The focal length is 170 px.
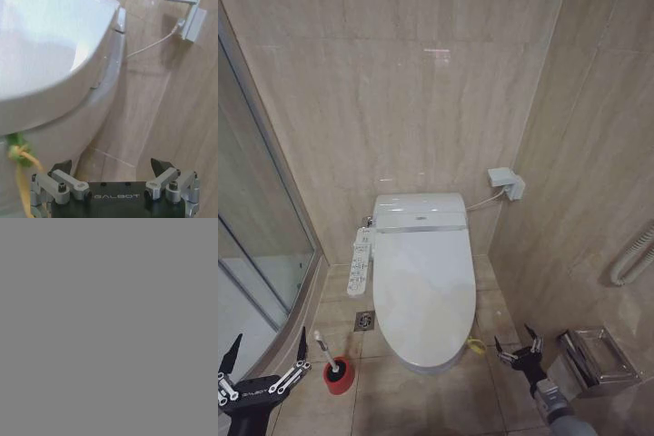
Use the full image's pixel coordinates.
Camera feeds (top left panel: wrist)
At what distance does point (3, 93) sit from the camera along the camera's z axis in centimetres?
20.3

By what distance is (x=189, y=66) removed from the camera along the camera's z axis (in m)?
0.606

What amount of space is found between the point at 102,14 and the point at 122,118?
477 mm

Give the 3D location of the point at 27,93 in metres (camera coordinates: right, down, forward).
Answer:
(-0.108, -0.015, 0.217)

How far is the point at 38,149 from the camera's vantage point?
268 millimetres

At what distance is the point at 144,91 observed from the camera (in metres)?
0.781

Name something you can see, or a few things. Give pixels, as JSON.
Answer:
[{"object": "lid", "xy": [17, 50]}, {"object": "band", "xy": [17, 154]}]

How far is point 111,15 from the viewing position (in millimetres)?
407

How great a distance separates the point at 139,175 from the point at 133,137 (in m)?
0.141

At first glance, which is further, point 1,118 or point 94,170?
point 94,170

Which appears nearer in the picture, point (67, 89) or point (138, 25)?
point (67, 89)

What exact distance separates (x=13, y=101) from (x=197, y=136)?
16.85 inches

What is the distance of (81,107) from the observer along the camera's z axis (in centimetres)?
34.8

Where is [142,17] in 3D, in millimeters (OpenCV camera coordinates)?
(147, -302, 739)

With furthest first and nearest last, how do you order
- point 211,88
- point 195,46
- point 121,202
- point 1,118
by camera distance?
point 195,46 > point 211,88 > point 1,118 > point 121,202

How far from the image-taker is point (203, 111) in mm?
447

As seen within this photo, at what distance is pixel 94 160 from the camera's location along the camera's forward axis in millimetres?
861
